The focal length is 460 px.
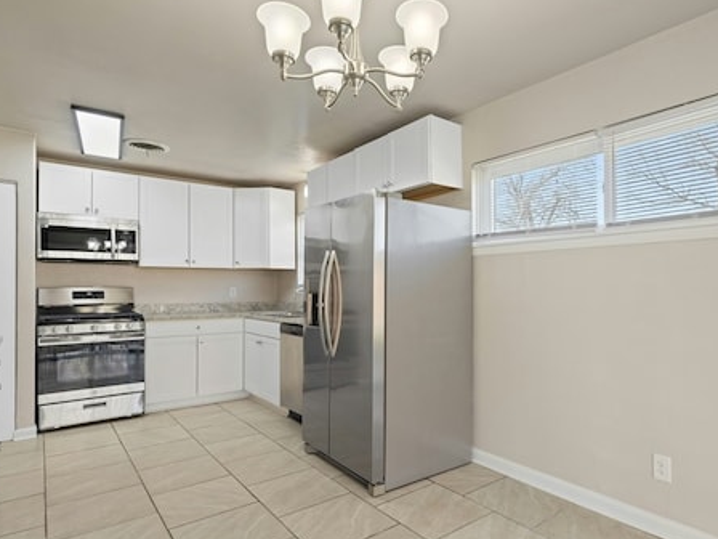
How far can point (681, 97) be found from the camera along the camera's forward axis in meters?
2.10

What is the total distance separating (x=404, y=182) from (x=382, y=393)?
4.88 feet

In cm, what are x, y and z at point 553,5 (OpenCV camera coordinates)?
(87, -117, 204)

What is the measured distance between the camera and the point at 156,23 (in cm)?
239

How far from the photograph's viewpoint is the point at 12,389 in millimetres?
3916

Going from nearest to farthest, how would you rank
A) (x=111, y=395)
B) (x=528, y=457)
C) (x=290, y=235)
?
(x=528, y=457) → (x=111, y=395) → (x=290, y=235)

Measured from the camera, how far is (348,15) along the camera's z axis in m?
1.46

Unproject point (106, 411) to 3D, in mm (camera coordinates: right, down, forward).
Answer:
(-2198, 1269, 4327)

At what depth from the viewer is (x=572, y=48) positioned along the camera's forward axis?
237 cm

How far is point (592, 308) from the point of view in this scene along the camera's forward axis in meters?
2.41

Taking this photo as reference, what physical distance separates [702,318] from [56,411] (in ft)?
15.4

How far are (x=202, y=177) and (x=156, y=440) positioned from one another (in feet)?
9.58

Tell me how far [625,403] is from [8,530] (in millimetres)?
3166

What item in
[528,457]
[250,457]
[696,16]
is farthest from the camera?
[250,457]

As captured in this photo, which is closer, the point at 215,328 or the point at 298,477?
the point at 298,477

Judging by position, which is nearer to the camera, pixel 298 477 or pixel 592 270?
pixel 592 270

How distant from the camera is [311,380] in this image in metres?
3.31

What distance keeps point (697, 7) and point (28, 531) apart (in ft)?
13.2

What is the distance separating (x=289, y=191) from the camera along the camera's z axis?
5.57 meters

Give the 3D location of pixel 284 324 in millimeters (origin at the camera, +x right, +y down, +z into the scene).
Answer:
(-655, 516, 4308)

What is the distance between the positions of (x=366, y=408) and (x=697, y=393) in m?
1.73

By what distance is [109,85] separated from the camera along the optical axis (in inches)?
123

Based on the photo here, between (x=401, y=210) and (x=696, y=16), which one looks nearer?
(x=696, y=16)
